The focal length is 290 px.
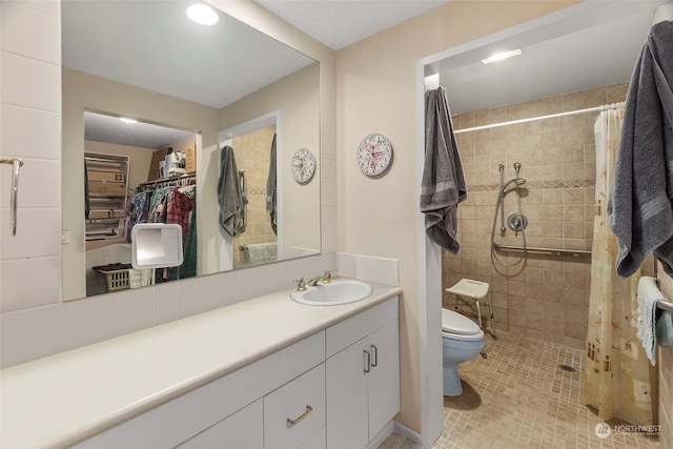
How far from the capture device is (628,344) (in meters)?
1.75

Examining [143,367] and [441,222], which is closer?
[143,367]

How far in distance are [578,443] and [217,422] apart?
192 centimetres

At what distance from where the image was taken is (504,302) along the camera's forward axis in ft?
9.60

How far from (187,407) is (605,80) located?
3.36 m

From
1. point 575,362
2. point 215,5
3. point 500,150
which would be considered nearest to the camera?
point 215,5

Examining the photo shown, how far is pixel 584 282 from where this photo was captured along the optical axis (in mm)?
2506

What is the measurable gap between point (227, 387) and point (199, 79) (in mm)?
1297

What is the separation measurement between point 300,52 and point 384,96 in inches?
22.3

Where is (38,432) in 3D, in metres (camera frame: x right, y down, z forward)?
(-0.62, 0.43, 0.60)

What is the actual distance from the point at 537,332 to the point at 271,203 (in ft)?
9.07

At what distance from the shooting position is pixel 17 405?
2.28ft

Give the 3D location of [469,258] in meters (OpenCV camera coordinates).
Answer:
(1.45, 0.37, 3.13)

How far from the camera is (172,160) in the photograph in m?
1.25

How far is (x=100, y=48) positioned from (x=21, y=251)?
758mm

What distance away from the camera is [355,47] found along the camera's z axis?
183 cm

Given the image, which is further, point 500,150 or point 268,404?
point 500,150

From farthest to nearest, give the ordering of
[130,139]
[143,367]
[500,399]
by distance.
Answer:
[500,399], [130,139], [143,367]

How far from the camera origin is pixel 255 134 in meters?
1.60

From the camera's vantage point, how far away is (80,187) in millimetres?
1023

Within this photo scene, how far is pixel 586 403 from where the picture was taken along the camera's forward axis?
186cm

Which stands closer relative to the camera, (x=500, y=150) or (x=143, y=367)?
(x=143, y=367)

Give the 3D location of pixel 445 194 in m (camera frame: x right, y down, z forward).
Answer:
(0.53, -0.15, 1.42)
